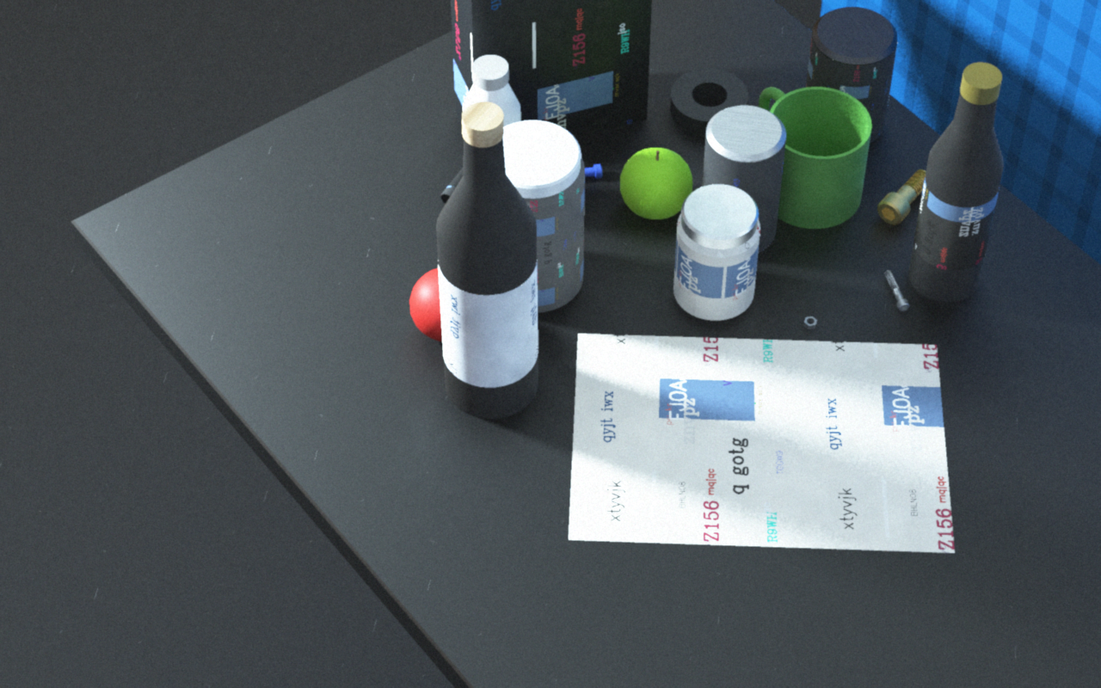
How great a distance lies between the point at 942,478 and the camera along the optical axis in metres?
1.805

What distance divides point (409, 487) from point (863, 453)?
36.1 centimetres

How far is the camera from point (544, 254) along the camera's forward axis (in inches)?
73.10

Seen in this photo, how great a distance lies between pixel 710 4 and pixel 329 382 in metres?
0.570

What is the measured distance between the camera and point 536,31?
6.366 feet

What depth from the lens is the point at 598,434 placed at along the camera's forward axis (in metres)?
1.834

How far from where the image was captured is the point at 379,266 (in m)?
1.953

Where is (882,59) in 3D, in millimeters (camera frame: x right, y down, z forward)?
(286, -244, 1965)

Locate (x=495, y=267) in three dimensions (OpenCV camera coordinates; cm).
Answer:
(-4.1, -5.7, 170.8)

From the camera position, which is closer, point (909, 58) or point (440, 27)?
point (909, 58)

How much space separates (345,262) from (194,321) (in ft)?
0.455

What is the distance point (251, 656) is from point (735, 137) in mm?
1116

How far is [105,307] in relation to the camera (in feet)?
10.081

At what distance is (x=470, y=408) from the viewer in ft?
6.040

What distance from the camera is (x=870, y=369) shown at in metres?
1.877

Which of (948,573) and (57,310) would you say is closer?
(948,573)

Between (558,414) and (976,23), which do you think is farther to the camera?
(976,23)
